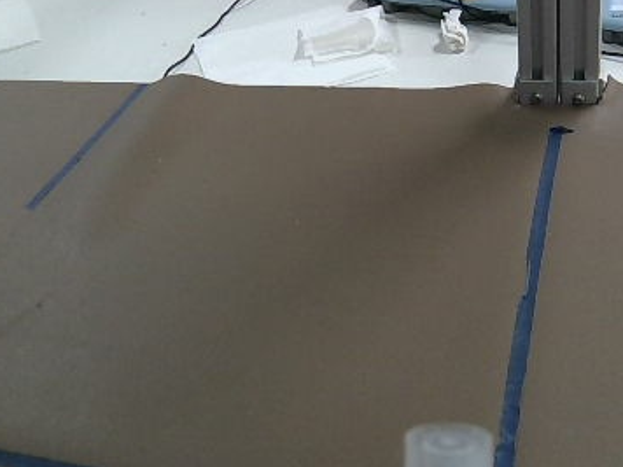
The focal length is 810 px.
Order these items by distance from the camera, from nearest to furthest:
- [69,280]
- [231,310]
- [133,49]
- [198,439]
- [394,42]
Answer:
1. [198,439]
2. [231,310]
3. [69,280]
4. [394,42]
5. [133,49]

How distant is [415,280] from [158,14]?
81.0 cm

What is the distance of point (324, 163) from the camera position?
640mm

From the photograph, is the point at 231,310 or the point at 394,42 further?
the point at 394,42

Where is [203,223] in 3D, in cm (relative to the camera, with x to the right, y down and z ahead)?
(-7.9, -0.8, 61.0)

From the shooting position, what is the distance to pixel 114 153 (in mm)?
710

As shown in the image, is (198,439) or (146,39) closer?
(198,439)

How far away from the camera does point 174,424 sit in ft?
1.55

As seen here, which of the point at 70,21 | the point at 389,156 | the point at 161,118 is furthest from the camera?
the point at 70,21

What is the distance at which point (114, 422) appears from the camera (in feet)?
1.58

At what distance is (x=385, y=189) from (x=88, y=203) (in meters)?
0.24

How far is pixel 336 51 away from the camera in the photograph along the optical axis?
99.4cm

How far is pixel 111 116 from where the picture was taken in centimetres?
76.0

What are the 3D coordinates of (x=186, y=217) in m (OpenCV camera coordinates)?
(-0.094, -0.012, 0.619)

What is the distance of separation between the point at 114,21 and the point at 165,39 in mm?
122

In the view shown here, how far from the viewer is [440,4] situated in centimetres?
99.2

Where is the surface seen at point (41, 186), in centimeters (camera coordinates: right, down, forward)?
(-22.3, -4.0, 68.9)

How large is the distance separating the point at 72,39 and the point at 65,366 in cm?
76.7

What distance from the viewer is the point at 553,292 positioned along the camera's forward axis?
48.9 cm

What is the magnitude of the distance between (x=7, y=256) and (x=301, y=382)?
27.4 centimetres

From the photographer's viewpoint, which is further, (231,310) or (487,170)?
(487,170)

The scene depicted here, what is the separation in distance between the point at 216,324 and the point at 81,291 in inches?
4.36

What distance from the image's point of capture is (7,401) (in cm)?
51.1
